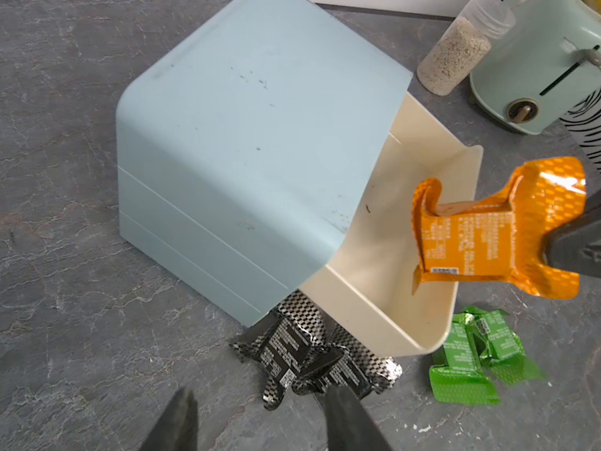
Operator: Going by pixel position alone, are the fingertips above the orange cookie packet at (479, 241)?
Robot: No.
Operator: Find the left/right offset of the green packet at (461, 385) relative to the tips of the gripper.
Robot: The TCP must translate sideways to align with the green packet at (461, 385), by 18.5 centimeters to the right.
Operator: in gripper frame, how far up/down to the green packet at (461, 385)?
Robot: For the arm to point straight at the green packet at (461, 385), its up/down shift in the end effector's frame is 20.9 centimeters down.
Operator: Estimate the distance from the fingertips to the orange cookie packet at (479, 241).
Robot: The straight-line distance between the gripper tips and the orange cookie packet at (479, 241) is 14.6 centimeters.
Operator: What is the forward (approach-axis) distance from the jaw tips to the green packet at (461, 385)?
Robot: The remaining forward travel before the fingers are even with the green packet at (461, 385) is 16.3 centimeters.
